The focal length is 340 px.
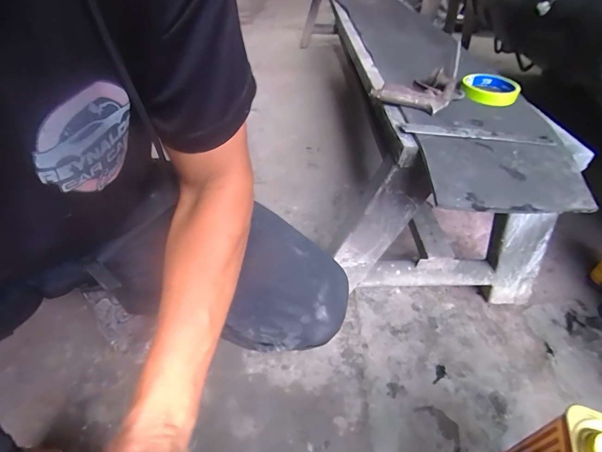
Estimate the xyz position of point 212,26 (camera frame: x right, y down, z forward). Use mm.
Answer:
(-63, -142, 243)

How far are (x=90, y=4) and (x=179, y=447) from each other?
1.052 ft

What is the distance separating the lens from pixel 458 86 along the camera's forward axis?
58.7cm

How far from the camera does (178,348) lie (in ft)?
1.011

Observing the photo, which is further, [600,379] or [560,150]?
[600,379]

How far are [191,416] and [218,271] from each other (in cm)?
12.9

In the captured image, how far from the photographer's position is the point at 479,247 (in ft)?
2.720

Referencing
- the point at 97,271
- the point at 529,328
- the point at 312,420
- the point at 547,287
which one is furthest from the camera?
the point at 547,287

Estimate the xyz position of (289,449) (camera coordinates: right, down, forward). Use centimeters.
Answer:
(-1.6, 31.8, 48.4)

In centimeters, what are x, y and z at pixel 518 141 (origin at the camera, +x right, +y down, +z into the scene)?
(29.0, -11.3, 45.4)

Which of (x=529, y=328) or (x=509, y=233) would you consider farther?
(x=529, y=328)

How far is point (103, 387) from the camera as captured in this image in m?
0.538

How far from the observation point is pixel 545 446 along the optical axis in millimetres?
310

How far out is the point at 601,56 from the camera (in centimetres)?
58.3

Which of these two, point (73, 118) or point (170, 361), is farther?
point (170, 361)

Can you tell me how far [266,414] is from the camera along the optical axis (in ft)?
1.712

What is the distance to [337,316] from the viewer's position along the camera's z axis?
0.400m

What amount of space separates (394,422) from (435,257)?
0.900ft

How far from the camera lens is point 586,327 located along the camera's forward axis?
64.8 centimetres

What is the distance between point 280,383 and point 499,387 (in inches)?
14.07

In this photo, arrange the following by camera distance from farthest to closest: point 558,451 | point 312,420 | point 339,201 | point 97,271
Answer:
point 339,201 > point 312,420 > point 97,271 > point 558,451

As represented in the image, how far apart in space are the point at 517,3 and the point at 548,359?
2.359 feet

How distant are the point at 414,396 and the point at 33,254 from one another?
0.537m
